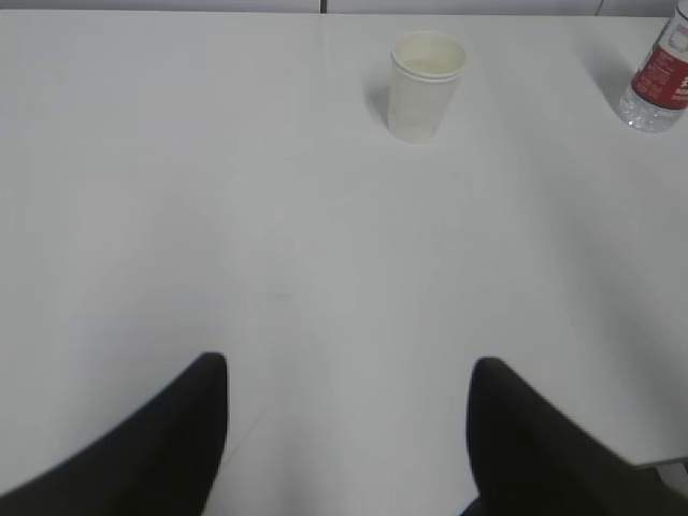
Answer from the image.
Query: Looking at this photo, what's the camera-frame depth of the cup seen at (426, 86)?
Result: 47.7 centimeters.
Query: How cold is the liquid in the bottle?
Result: I can't tell the temperature of anything in the bottle from a photo.
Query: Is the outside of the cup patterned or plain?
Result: Plain, with no visible pattern
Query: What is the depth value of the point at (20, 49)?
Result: 57.1 centimeters.
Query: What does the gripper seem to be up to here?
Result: Possibly reaching for something on the table
